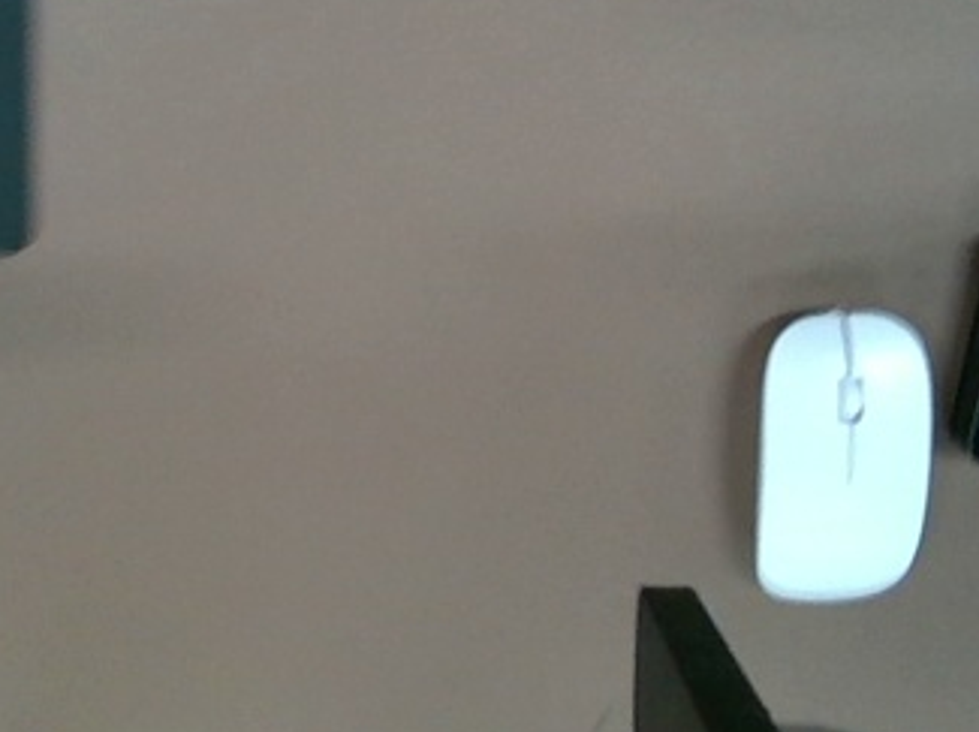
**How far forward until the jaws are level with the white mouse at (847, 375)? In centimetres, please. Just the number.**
23.5

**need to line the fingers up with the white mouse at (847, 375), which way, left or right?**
right

